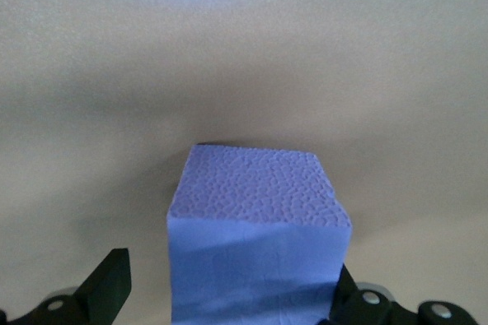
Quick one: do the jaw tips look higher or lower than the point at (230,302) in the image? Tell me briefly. In the image, the jaw tips appear higher than the point at (230,302).
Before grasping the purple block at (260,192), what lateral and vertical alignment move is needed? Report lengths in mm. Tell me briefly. Approximately 16 millimeters to the right and 44 millimeters up.
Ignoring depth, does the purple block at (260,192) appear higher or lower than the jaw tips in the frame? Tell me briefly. The purple block at (260,192) is higher in the frame.
